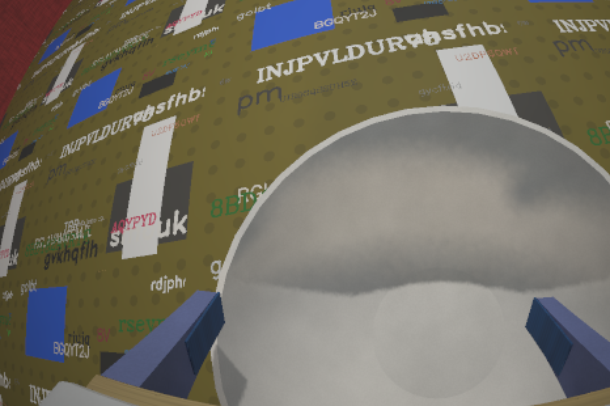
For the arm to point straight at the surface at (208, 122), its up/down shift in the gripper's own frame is 5.4 centimetres up.
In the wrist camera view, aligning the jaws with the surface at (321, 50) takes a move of 3.7 centimetres left and 11.0 centimetres up.
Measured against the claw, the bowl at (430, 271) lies right.
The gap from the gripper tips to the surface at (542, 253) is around 9.6 centimetres.
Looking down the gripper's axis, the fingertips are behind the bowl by 6.9 centimetres.
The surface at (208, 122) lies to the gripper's left.
